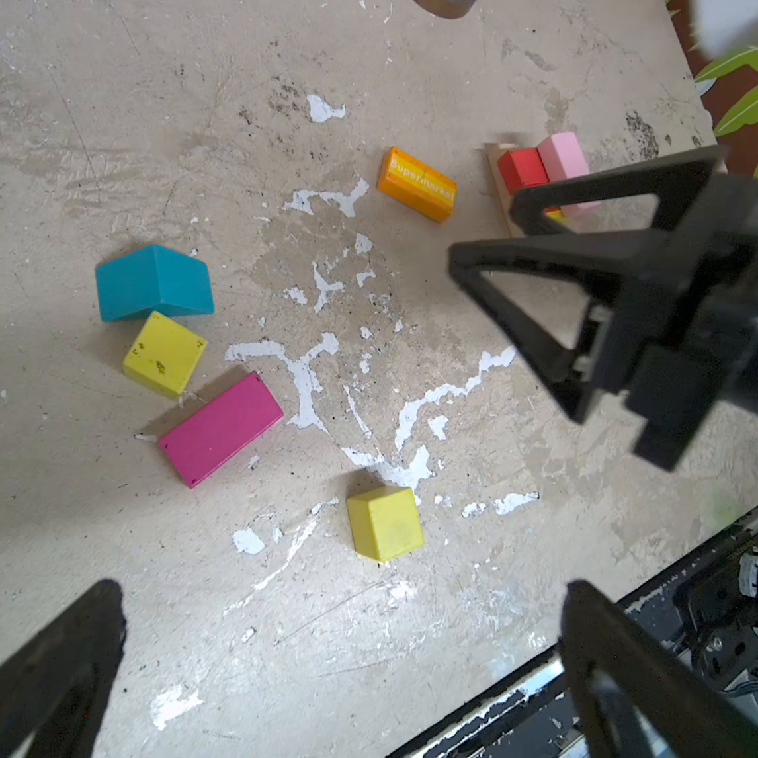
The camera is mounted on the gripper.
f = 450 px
**Question:** Would turning the camera left reduce the error in centring the teal roof block at (153,282)?
**Answer:** Yes

**Question:** Would the teal roof block at (153,282) get closer to the centre if the camera's view shifted left?
**Answer:** Yes

